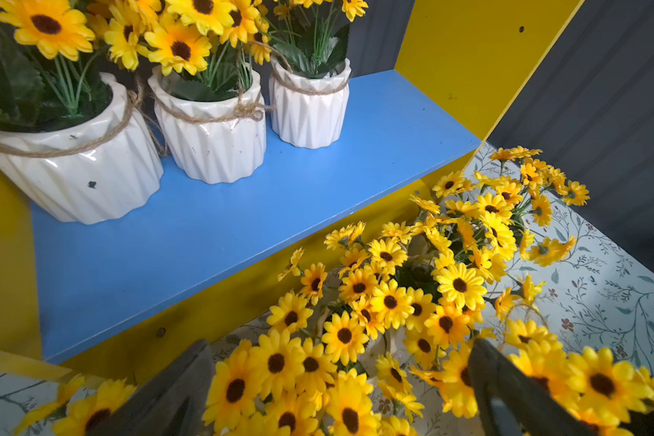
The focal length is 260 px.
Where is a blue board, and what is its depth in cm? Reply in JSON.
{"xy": [116, 270], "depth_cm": 19.6}
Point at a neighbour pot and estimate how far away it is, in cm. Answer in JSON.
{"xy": [90, 185], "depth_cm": 18.8}
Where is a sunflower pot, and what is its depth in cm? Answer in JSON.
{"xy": [306, 117], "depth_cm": 27.6}
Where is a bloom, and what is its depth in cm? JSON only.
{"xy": [51, 25], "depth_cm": 14.3}
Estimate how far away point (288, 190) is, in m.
0.267
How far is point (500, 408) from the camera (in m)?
0.077
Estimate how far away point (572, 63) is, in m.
0.530
